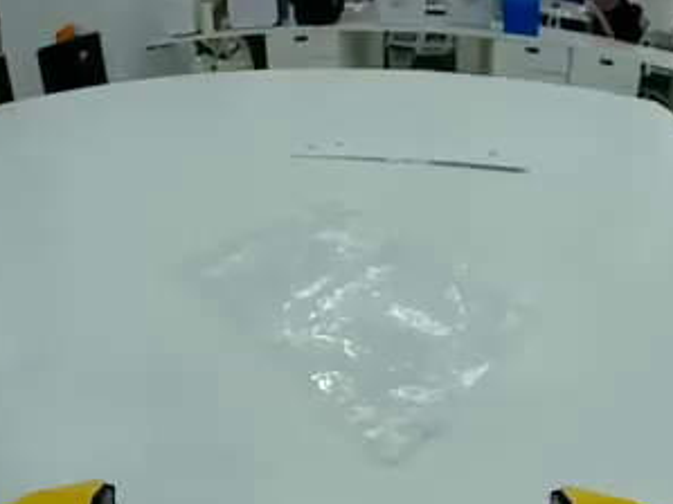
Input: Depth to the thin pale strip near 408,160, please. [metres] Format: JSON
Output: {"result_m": 0.6}
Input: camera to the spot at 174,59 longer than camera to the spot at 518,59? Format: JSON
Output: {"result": true}
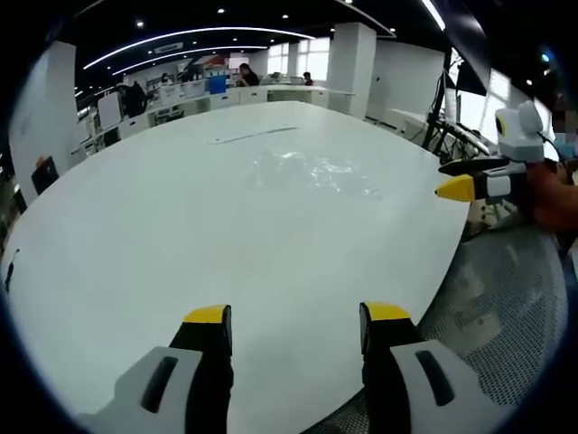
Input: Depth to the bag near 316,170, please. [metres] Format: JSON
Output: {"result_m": 0.4}
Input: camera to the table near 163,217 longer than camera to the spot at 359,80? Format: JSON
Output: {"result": false}
